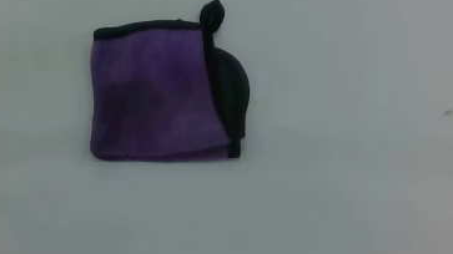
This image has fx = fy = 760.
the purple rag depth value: 57.8 cm.
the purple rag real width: 12.0 cm.
